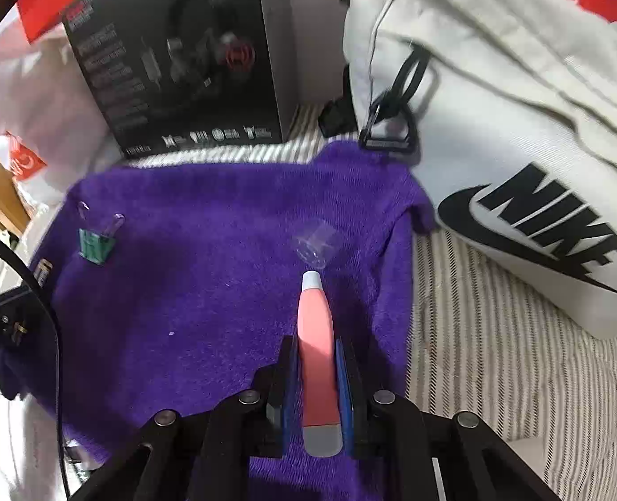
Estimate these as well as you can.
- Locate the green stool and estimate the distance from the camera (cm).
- I can't see the green stool here.
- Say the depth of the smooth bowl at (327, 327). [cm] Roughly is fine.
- I don't see a smooth bowl.
- How far is the surface at (446, 164) located from the white Nike bag at (511, 151) in cm? Roughly is fine.
- Straight line: 4 cm.
